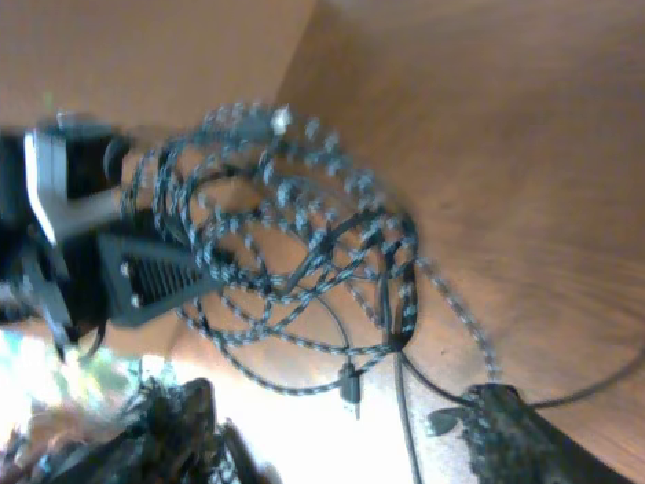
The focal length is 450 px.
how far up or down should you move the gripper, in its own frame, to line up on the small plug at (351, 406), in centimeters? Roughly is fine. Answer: 26 centimeters down
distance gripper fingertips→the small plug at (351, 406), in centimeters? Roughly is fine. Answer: 36 centimeters
